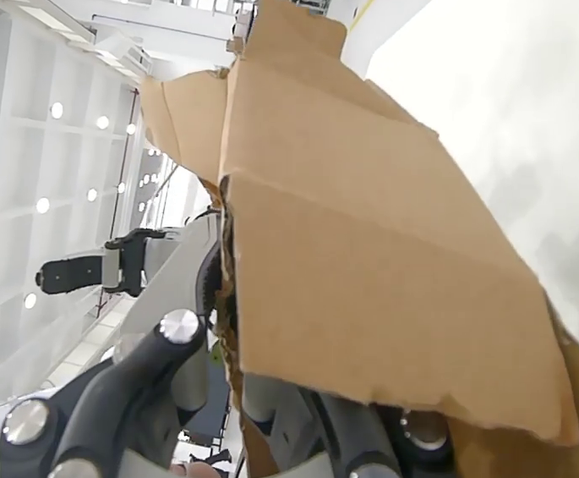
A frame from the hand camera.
What depth does the camera see the spot at pixel (x=94, y=173) at?
Options: 190 cm | 345 cm | 104 cm | 626 cm

626 cm

Calculate the distance from the spot at pixel (x=27, y=110) to the spot at pixel (x=105, y=216).
Options: 243 cm | 446 cm

243 cm

i need the depth for the spot at pixel (x=417, y=334)
Options: 7 cm | 5 cm

7 cm

distance from camera to the spot at pixel (x=27, y=110)?
Options: 157 cm | 469 cm | 272 cm | 91 cm

469 cm

Need depth of the spot at pixel (x=450, y=117) from the camera.
Options: 17 cm | 4 cm | 8 cm | 37 cm

37 cm

how much deeper in the frame is the spot at pixel (x=105, y=216) than the spot at pixel (x=141, y=469)
Options: 406 cm | 671 cm

671 cm

how far is the spot at pixel (x=450, y=117) from the spot at pixel (x=94, y=173) in real life
Options: 1125 cm | 685 cm | 417 cm | 254 cm

685 cm

